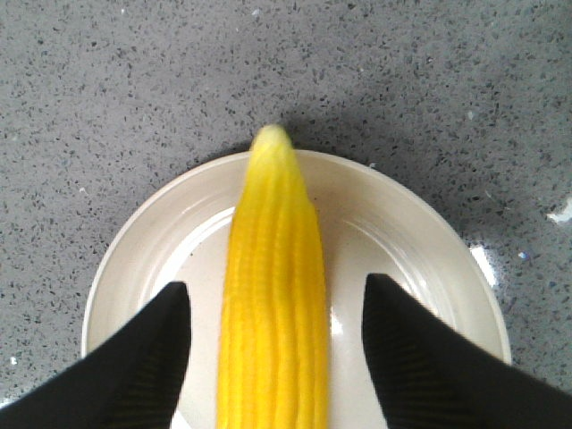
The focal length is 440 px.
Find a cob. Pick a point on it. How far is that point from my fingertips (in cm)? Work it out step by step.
Where the fingertips would meet: at (275, 306), depth ~ 12.0 cm
Cob: at (273, 355), depth ~ 16.8 cm
Ahead = object depth - fingertip depth = 16.8 - 12.0 = 4.8 cm
Right of the fingertips ~ -0.1 cm
Down from the fingertips ~ 3.0 cm
Straight-line distance = sqrt(ahead**2 + right**2 + down**2) = sqrt(4.8**2 + (-0.1)**2 + 3.0**2) = 5.7 cm
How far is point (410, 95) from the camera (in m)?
0.215
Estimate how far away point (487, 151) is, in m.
0.209
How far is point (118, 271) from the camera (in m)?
0.219
